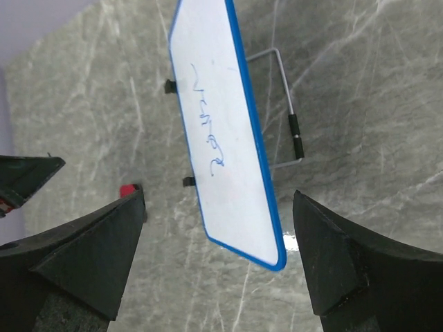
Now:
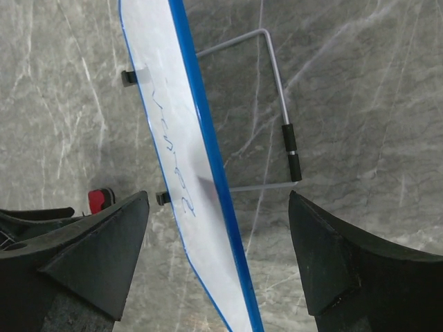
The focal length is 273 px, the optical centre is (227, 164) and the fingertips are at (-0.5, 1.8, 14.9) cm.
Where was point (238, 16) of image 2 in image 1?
[256, 41]
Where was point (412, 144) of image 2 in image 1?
[385, 123]
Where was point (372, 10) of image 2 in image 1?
[350, 32]
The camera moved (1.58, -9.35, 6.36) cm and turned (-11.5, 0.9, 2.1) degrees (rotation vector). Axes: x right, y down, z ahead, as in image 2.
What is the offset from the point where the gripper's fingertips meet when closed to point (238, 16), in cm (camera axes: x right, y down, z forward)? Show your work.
Same point in image 1: (256, 41)
Lens distortion: small
Without the rotation = (256, 41) rotated by (11.5, -0.9, -2.1) degrees = (249, -33)
Parallax in y = -33 − 16 = -49 px
Pixels from centre = -33 − 164 = -197 px
Depth = (focal length × move down − pixels from centre × move ahead) ÷ parallax = (273 × (-9.35) − (-197) × 6.36) ÷ (-49) = (-2552.55 − (-1252.92)) ÷ (-49) = -1299.63 ÷ (-49) = 26.5 cm
Right of the camera = (x − centre x) × depth ÷ focal length = (238 − 227) × 26.5 ÷ 273 = 1.1 cm
Down from the camera = (y − centre y) × depth ÷ focal length = (16 − 164) × 26.5 ÷ 273 = -14.4 cm
From the fingertips = (right, down, depth) − fingertips = (1.1, -14.4, 26.5) − (-0.5, 1.8, 14.9) = (1.6, -16.2, 11.6) cm
Would the fingertips close on that exact spot? no
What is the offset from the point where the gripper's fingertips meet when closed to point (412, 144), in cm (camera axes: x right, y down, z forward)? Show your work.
Same point in image 1: (385, 123)
Lens distortion: small
Without the rotation = (385, 123) rotated by (11.5, -0.9, -2.1) degrees = (385, 59)
Parallax in y = 59 − 144 = -85 px
Pixels from centre = 59 − 164 = -105 px
Depth = (focal length × move down − pixels from centre × move ahead) ÷ parallax = (273 × (-9.35) − (-105) × 6.36) ÷ (-85) = (-2552.55 − (-667.8)) ÷ (-85) = -1884.75 ÷ (-85) = 22.2 cm
Right of the camera ≈ 15.3 cm
Down from the camera ≈ -1.6 cm
From the fingertips = (right, down, depth) − fingertips = (15.3, -1.6, 22.2) − (-0.5, 1.8, 14.9) = (15.8, -3.4, 7.3) cm
Would the fingertips close on that exact spot? no
